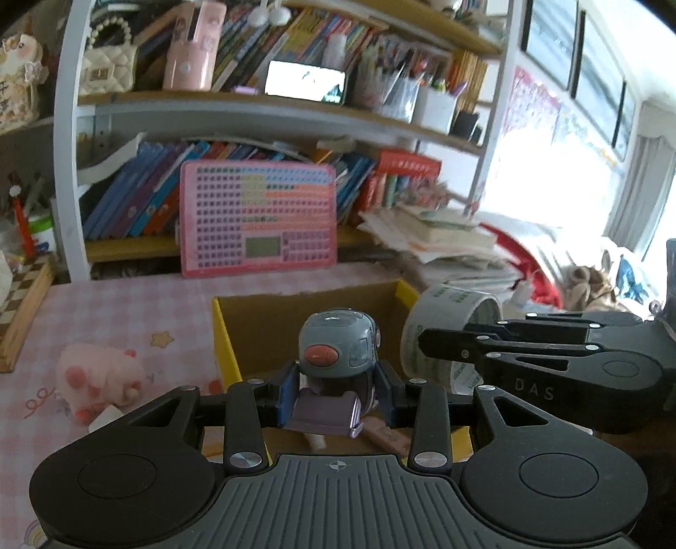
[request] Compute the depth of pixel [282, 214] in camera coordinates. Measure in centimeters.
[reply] About 60.3 centimeters
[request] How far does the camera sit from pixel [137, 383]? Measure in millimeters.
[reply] About 283 millimeters
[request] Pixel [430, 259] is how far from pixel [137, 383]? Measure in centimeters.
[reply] About 51.8 centimeters
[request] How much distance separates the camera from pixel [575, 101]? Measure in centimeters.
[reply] About 118.8 centimeters
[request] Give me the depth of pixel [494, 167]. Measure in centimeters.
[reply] About 118.8 centimeters
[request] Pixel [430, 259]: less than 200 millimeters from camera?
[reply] No
